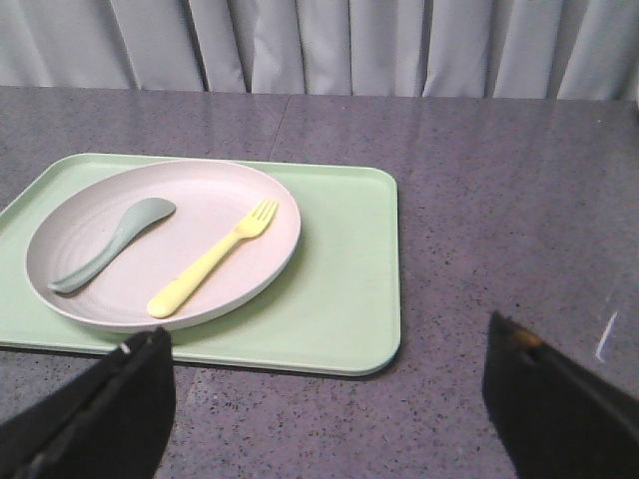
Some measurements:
<question>Which of these two is further from the camera: the point at 394,290, the point at 438,434? Answer in a sentence.</question>
<answer>The point at 394,290 is more distant.</answer>
<question>How far from the camera would you say the point at 256,142 is? Tell me briefly.</question>
<answer>Roughly 62.0 cm from the viewpoint.</answer>
<question>How much distance lies between the point at 579,450 and the point at 256,142, point to point? Tell me briefly.</question>
<answer>Best guess: 57.4 cm.</answer>
